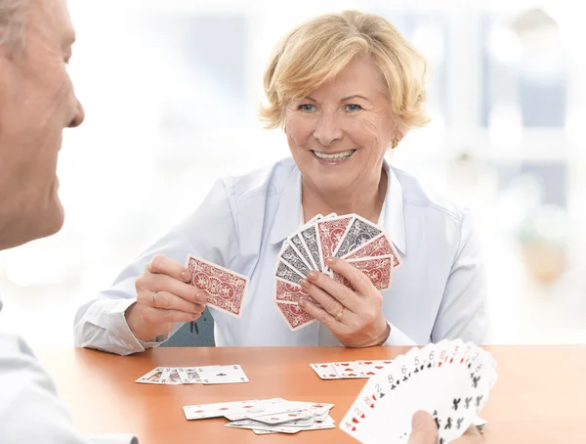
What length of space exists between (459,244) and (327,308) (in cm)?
64

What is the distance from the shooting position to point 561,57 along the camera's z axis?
6250 mm

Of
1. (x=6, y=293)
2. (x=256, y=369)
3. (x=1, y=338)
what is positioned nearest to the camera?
(x=1, y=338)

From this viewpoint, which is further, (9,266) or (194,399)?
(9,266)

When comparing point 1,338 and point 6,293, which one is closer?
point 1,338

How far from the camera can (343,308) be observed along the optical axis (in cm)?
234

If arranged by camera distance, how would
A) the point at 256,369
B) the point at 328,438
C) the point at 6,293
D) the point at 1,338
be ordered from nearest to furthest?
the point at 1,338 < the point at 328,438 < the point at 256,369 < the point at 6,293

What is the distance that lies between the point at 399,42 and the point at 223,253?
3.01ft

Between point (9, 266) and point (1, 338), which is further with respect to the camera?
point (9, 266)

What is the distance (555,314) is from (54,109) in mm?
5642

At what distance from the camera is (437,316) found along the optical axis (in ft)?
8.99

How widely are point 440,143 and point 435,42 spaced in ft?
2.45

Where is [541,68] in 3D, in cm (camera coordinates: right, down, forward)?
(188, -116, 625)

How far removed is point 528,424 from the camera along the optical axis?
1.78 m

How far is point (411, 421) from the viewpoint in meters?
1.48

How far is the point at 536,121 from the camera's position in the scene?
6.22 meters

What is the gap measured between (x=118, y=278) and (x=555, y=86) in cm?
459

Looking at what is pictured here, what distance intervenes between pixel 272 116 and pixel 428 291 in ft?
2.66

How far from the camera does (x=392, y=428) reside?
160 centimetres

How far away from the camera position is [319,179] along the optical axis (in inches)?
106

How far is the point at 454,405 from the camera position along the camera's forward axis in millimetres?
1475

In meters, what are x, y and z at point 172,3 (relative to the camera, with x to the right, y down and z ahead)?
(-0.88, -1.60, 6.04)

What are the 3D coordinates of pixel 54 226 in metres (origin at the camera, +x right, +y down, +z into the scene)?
(-0.37, 0.01, 1.29)
